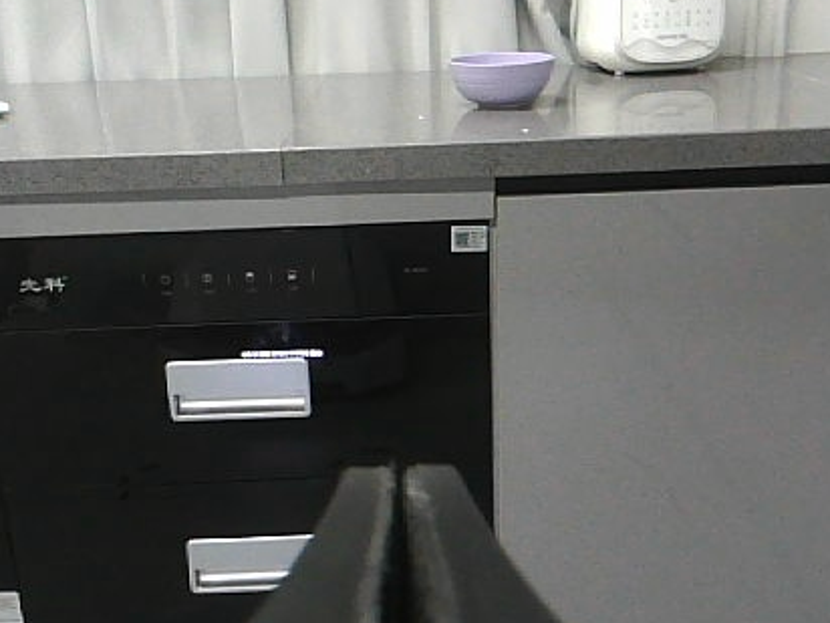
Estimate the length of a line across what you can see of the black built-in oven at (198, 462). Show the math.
Physical size ≈ 58.3 cm
Opposite edges: (0, 470), (490, 451)
Apparent size = √((490 - 0)² + (470 - 451)²) = 490 px
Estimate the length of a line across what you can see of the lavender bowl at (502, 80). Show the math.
Physical size ≈ 11.3 cm
Opposite edges: (454, 80), (546, 80)
Apparent size = 546 - 454 = 92 px
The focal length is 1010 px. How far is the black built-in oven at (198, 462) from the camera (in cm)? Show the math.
Depth = focal length · physical size / apparent size = 1010 · 58.3 / 490 = 120.2 cm
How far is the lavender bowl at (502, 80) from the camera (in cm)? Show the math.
Depth = focal length · physical size / apparent size = 1010 · 11.3 / 92 = 124.1 cm
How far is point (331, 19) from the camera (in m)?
1.663
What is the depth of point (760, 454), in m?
1.202
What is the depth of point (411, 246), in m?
1.118
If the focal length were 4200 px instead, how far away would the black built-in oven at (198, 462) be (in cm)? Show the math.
Depth = focal length · physical size / apparent size = 4200 · 58.3 / 490 = 499.7 cm
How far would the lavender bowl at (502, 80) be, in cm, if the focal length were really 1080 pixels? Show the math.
Depth = focal length · physical size / apparent size = 1080 · 11.3 / 92 = 132.7 cm
